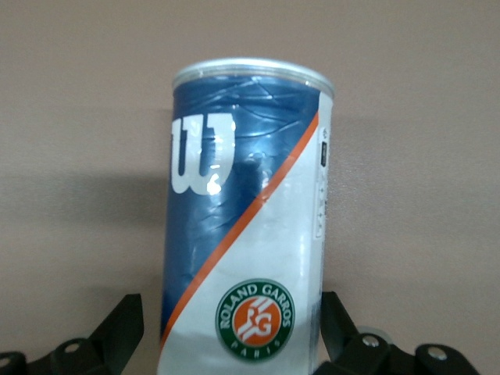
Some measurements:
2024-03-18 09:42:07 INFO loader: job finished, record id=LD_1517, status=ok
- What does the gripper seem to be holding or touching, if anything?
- a tennis ball can
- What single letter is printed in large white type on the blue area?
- W
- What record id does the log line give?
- LD_1517
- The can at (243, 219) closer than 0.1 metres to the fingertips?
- Yes.
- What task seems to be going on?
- grasping a cylindrical container
